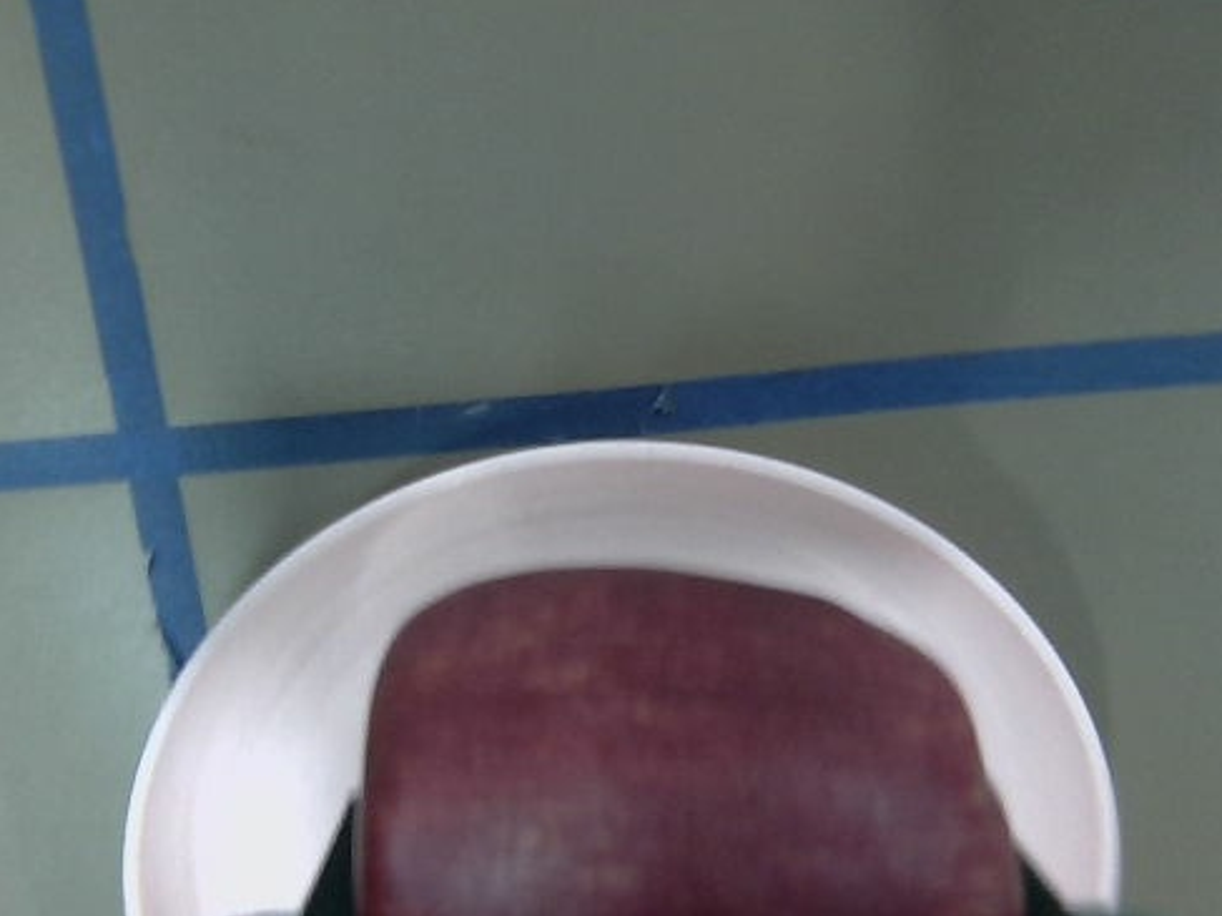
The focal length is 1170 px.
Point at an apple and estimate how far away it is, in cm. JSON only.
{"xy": [693, 902], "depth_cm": 11.4}
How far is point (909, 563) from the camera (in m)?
0.219
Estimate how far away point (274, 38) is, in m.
0.210
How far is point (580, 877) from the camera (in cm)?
11.5
